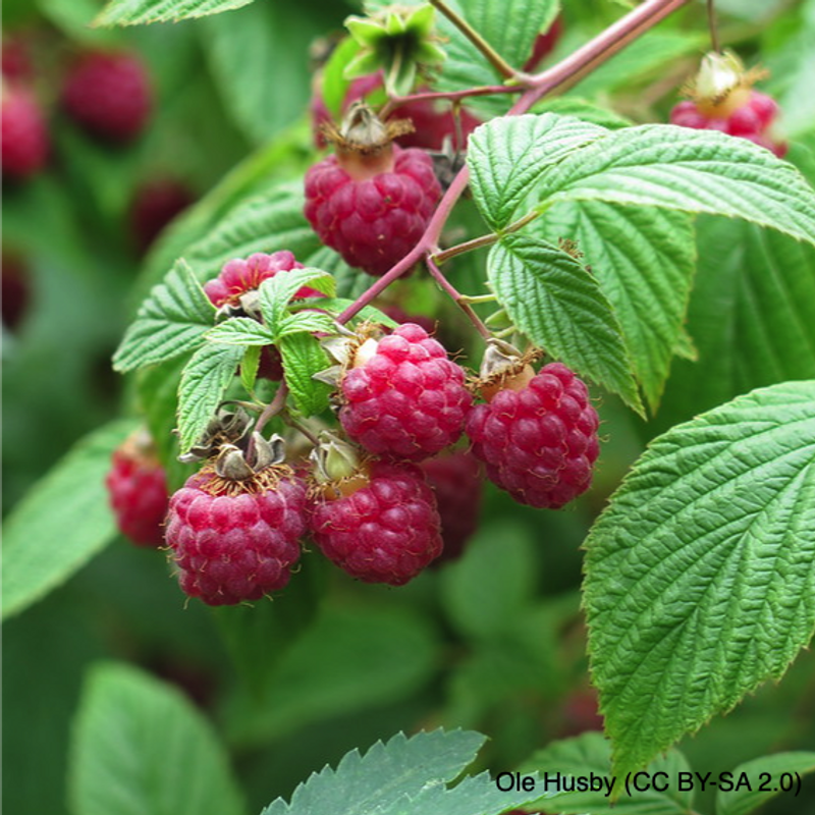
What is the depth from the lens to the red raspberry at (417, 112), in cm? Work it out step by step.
Edge pixels: (311, 119), (481, 122)
True span parallel to the image plane ≈ 2.6 cm
Span in pixels = √((481 − 311)² + (122 − 119)²) = 170 px
Focal length ≈ 3100 px
Depth = focal length × true span ÷ span in pixels = 3100 × 2.6 ÷ 170 = 47.4 cm
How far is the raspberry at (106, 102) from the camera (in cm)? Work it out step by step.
Edge pixels: (60, 96), (152, 96)
True span parallel to the image plane ≈ 2.2 cm
Span in pixels = 152 − 60 = 92 px
Depth = focal length × true span ÷ span in pixels = 3100 × 2.2 ÷ 92 = 74.1 cm
